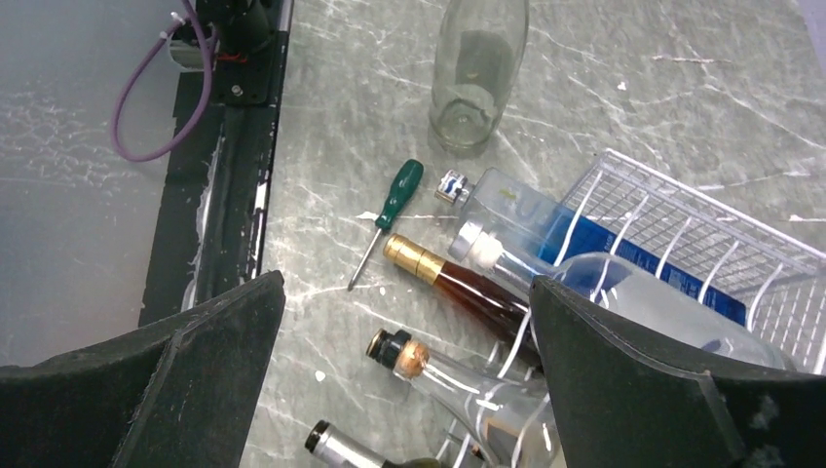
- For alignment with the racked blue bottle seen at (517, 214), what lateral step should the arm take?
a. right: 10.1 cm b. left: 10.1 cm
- a
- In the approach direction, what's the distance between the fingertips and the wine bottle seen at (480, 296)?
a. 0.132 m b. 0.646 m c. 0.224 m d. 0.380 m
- a
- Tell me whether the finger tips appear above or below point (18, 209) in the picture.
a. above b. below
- b
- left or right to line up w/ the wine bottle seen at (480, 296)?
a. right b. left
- a
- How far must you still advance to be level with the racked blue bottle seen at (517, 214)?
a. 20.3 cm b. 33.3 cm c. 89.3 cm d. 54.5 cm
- a
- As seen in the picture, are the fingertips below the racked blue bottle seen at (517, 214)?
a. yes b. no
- a
